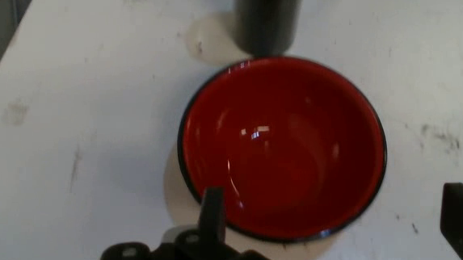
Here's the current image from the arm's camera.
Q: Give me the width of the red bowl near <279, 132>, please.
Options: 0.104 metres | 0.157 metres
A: 0.157 metres
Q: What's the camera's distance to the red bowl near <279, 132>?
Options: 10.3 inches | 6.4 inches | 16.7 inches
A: 16.7 inches
